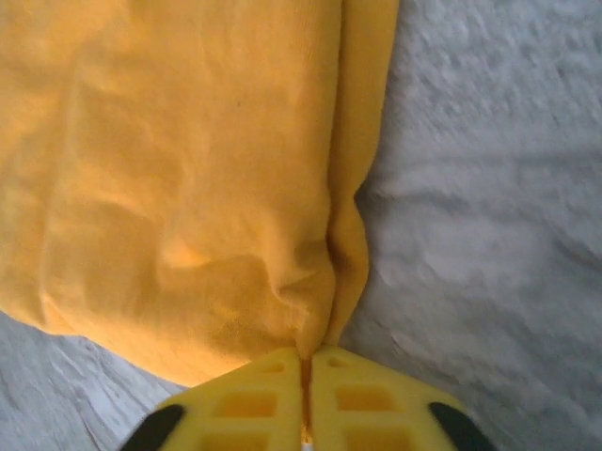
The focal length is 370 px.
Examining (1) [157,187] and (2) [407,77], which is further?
(1) [157,187]

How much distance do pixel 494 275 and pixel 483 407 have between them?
0.03 metres

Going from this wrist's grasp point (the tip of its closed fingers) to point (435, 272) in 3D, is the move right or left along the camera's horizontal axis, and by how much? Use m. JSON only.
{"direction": "right", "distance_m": 0.029}

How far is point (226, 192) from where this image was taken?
0.10 meters

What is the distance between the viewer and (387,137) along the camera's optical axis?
88 mm

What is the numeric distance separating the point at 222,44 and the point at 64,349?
0.17 meters

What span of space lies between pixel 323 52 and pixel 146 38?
0.07 m

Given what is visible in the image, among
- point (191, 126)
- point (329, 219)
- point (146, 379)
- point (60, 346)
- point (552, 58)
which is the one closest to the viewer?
point (552, 58)

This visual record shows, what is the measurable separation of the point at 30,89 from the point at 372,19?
15.5cm

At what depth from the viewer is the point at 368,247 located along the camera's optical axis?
9.2cm

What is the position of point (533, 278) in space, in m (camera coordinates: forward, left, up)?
(0.073, -0.046, -0.011)

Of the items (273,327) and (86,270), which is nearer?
(273,327)

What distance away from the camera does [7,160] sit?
0.17 m

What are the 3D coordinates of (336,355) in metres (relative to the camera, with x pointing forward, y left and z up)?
(0.084, -0.008, -0.030)

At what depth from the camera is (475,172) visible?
0.08 m

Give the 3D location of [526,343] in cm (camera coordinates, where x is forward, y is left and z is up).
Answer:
(7.4, -4.6, -2.4)

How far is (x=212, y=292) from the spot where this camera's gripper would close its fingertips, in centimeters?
3.2

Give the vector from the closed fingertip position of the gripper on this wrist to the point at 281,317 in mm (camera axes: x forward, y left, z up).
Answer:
(1, 6, 12)

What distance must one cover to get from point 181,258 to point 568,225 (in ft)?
0.32

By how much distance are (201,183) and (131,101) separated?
46 mm

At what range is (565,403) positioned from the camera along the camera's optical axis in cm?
7.1

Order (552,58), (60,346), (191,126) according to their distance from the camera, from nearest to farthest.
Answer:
(552,58), (191,126), (60,346)

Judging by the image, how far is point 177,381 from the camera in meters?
0.12

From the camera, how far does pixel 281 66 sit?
0.09 m

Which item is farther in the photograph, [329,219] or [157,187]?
[157,187]

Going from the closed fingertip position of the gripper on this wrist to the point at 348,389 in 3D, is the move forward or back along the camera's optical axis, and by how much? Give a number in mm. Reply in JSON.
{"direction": "back", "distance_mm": 22}

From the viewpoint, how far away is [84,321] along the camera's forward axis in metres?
0.13
